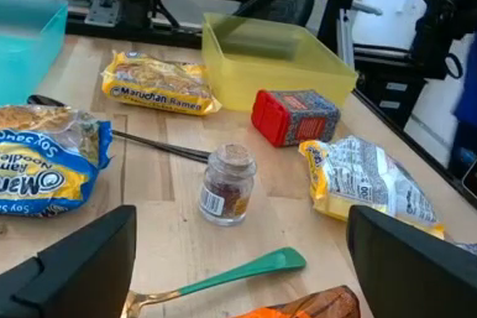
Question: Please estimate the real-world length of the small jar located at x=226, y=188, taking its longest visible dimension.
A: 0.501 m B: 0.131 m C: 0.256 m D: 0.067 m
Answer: D: 0.067 m

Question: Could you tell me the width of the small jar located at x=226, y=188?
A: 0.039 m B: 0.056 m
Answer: A: 0.039 m

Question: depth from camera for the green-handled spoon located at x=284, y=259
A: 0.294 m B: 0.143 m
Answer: A: 0.294 m

